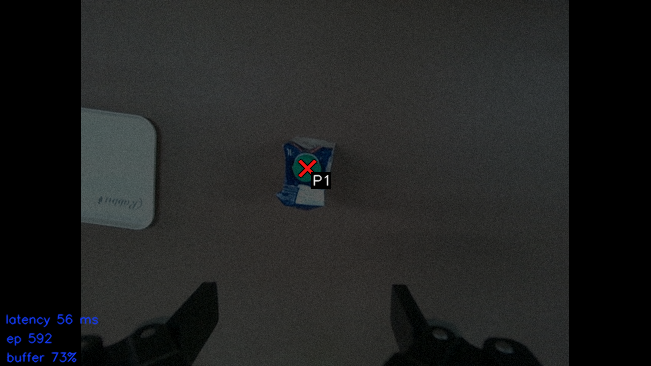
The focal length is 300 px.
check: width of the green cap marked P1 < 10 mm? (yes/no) no
